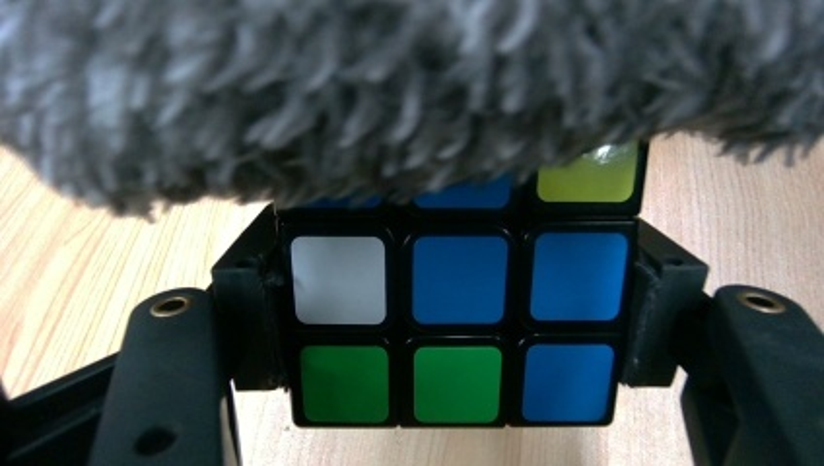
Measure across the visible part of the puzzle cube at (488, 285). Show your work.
Actual size ≈ 6.3 cm
Edges: (284, 285), (630, 285)
Apparent size = 630 − 284 = 346 px
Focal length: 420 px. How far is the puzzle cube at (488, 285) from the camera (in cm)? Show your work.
Distance = focal length × actual size / apparent size = 420 × 6.3 / 346 = 7.6 cm
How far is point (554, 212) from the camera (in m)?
0.074
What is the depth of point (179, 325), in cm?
6.6
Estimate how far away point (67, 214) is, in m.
0.237
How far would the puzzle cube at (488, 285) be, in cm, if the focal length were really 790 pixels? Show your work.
Distance = focal length × actual size / apparent size = 790 × 6.3 / 346 = 14.4 cm
